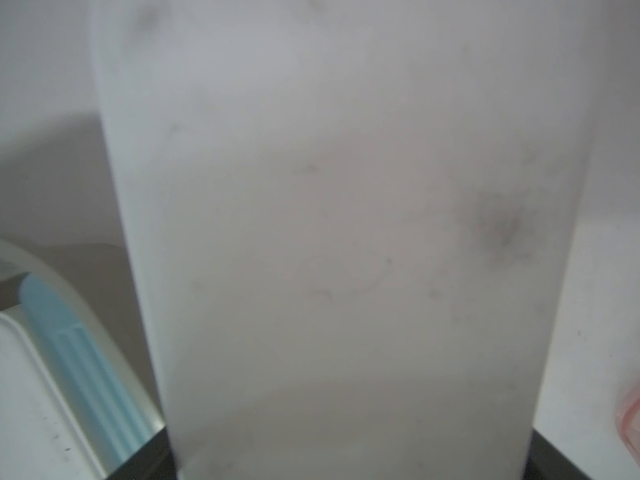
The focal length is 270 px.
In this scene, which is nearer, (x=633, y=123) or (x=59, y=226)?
(x=633, y=123)

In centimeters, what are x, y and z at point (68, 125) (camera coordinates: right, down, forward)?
(-15.9, -6.7, 17.4)

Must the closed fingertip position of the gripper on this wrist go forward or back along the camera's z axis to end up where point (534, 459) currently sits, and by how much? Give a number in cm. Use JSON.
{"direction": "back", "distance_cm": 3.4}

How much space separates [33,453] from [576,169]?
36.3cm

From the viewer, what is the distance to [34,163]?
0.596 ft

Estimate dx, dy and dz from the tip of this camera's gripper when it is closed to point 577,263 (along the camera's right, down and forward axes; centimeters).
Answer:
(13.0, -4.2, 4.8)

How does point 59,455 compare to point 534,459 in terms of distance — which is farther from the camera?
point 59,455

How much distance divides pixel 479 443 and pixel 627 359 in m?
0.150

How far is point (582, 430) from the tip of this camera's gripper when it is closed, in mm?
176

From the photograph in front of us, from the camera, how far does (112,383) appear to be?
16.7 centimetres

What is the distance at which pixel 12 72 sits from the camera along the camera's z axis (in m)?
0.174

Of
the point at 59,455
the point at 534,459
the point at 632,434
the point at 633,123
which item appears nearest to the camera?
the point at 534,459

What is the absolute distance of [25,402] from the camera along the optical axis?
0.170 m

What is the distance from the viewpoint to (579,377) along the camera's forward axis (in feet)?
0.497

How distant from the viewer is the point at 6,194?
189mm

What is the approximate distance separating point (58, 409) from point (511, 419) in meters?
0.244

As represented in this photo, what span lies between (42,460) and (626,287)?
1.214ft

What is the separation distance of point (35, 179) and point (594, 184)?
333 mm

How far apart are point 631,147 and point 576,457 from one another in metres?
0.173

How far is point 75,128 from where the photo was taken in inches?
6.83

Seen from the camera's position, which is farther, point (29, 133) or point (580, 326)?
point (29, 133)

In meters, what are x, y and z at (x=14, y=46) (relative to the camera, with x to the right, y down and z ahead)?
(-0.188, -0.110, 0.171)

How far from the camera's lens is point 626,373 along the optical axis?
0.485 feet

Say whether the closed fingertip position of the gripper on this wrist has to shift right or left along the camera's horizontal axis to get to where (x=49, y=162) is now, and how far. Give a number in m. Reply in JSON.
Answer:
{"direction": "left", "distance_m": 0.184}

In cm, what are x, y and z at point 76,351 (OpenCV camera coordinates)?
(-15.2, 6.5, 16.6)

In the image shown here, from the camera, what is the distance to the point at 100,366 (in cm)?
16.6

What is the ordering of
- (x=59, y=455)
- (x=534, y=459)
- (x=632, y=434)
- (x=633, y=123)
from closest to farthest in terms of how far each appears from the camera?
1. (x=534, y=459)
2. (x=633, y=123)
3. (x=632, y=434)
4. (x=59, y=455)
